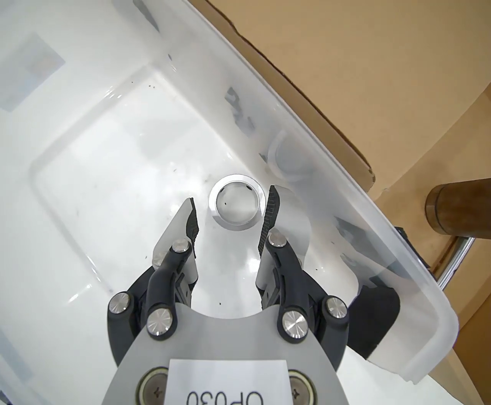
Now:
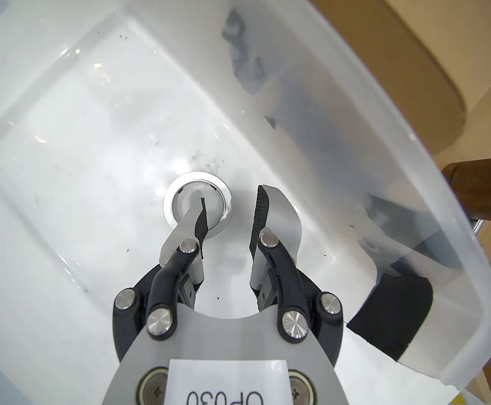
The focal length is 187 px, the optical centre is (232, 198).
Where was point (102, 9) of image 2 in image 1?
[135, 63]
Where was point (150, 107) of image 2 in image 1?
[171, 141]
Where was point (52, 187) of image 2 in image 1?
[88, 203]
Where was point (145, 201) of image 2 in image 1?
[162, 216]
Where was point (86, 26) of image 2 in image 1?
[122, 76]
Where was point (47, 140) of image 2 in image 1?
[87, 165]
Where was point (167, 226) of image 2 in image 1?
hidden
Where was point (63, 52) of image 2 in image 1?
[103, 96]
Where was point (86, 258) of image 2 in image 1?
[110, 263]
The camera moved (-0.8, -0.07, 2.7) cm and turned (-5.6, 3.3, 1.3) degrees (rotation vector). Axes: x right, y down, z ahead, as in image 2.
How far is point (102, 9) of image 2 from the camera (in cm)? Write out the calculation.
Same point in image 1: (135, 63)
Lens distortion: too large to triangulate
Depth by eye ≈ 13.5 cm
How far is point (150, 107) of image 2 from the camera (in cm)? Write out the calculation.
Same point in image 1: (171, 141)
Lens distortion: small
Without the rotation = (171, 141) rotated by (5.6, -3.3, -1.3) degrees = (155, 120)
Parallax in y = 120 − 107 = 13 px
Pixels from centre = 120 − 198 = -78 px
Depth = (focal length × move down − pixels from centre × move ahead) / parallax = (187 × (-0.07) − (-78) × 2.7) / 13 = (-13.09 − (-210.6)) / 13 = 197.51 / 13 = 15.2 cm
